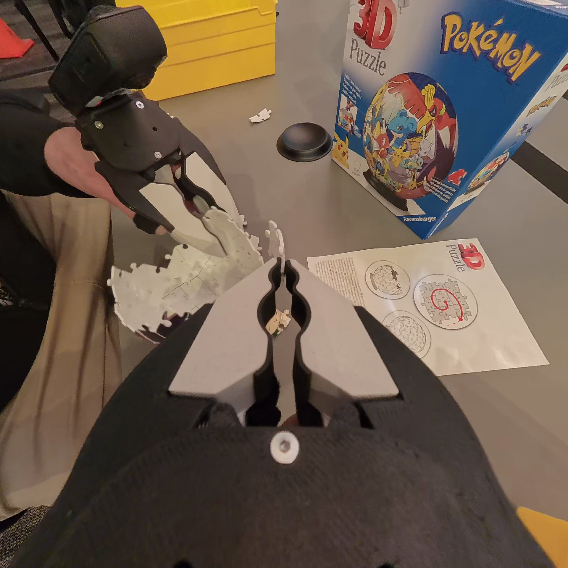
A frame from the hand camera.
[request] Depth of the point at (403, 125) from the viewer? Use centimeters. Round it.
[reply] 24
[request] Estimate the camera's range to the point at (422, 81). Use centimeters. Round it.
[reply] 21
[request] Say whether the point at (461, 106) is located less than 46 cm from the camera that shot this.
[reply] yes
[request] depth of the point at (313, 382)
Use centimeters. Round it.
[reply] 7
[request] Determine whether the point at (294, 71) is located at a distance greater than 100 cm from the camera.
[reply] no
